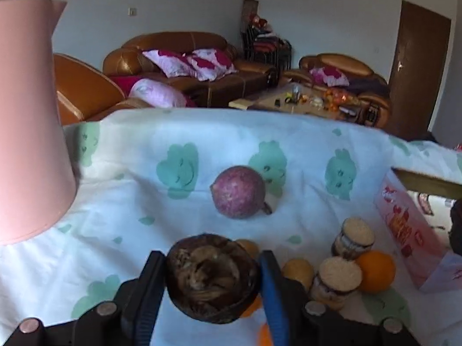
Estimate the shrivelled dark fruit seen at (x=212, y=279)'s real width, not how big it looks in the image. -> 4.1 centimeters wide.
What distance separates the tall pink plastic kettle seen at (x=11, y=151) from the camera? -> Maybe 16.6 centimeters.
What's the depth of the shrivelled dark fruit seen at (x=212, y=279) in this frame? -> Estimated at 10.6 centimeters.
